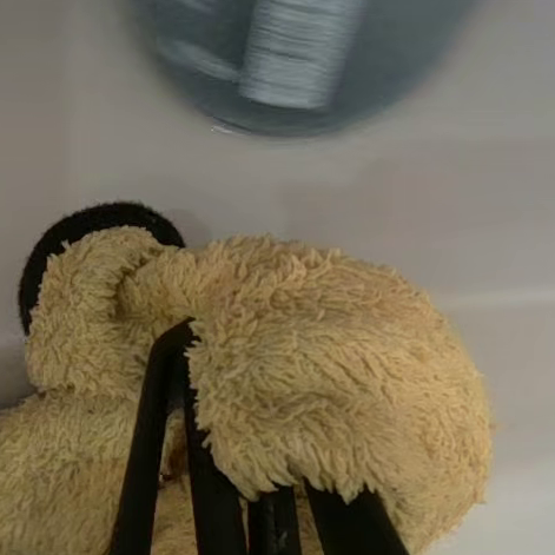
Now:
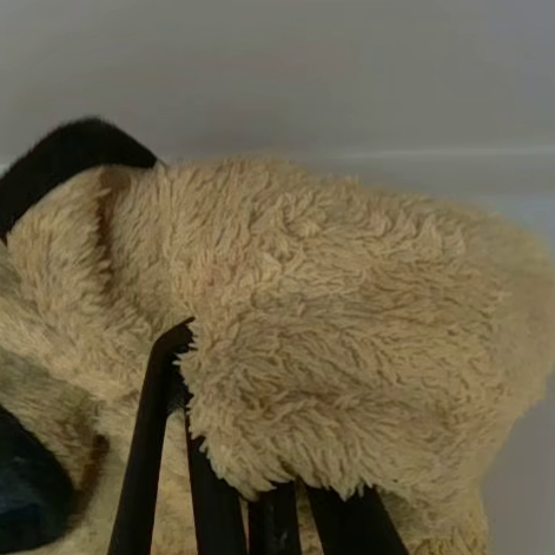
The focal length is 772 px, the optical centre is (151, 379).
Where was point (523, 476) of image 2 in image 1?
out of view
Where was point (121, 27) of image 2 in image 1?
out of view
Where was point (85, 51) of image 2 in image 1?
out of view
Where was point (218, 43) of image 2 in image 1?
out of view
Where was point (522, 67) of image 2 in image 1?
out of view
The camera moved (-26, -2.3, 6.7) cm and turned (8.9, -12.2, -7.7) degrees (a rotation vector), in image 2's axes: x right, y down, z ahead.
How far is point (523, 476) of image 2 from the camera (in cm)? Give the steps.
Same point in image 1: out of view, so can't triangulate
Estimated depth ≈ 17.7 cm
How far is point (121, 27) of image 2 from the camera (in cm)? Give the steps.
Same point in image 1: out of view, so can't triangulate
Estimated depth ≈ 18.5 cm
